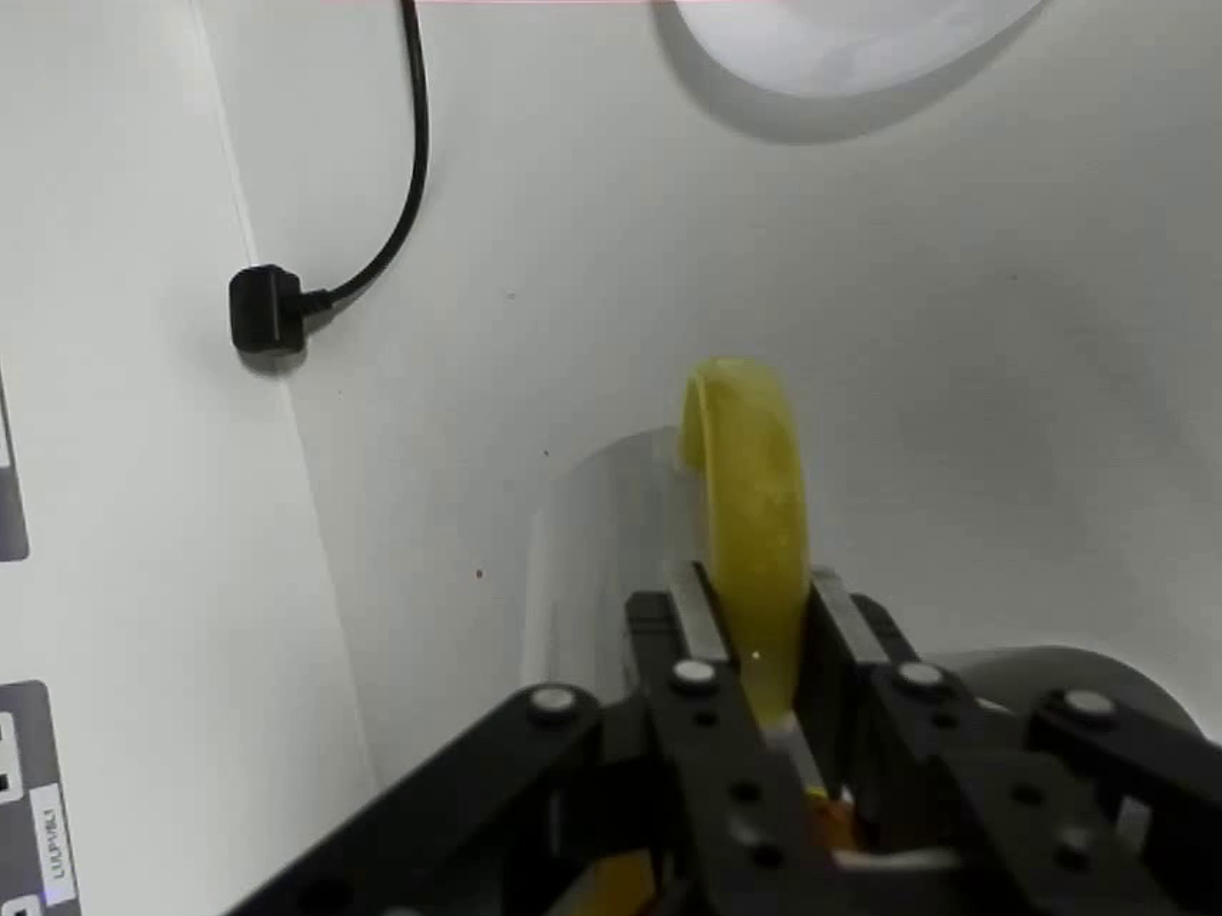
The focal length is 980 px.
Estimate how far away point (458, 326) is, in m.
0.504
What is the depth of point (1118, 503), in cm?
30.1
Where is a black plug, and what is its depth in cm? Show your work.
Position in the image: (269, 305)
Edges: (275, 354), (282, 269)
Size in the image = √((282 - 275)² + (354 - 269)²) = 85 px
Real size ≈ 4.9 cm
Distance from the camera = focal length · real size / size in the image = 980 · 4.9 / 85 = 56.5 cm
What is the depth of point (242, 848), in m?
0.498
